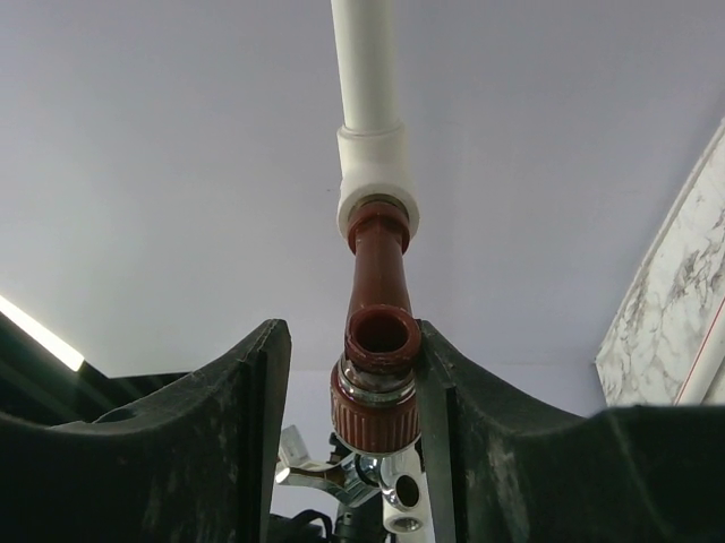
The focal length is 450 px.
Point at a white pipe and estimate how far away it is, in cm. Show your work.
Location: (364, 22)
Opposite edges: (339, 67), (393, 63)
Apparent size = sqrt((393 - 339)^2 + (67 - 63)^2) = 54 px
Actual size ≈ 2.3 cm
Depth = focal length * actual size / apparent size = 450 * 2.3 / 54 = 19.2 cm
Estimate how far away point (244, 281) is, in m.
0.81
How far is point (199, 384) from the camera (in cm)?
9.2
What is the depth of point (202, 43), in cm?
48.3
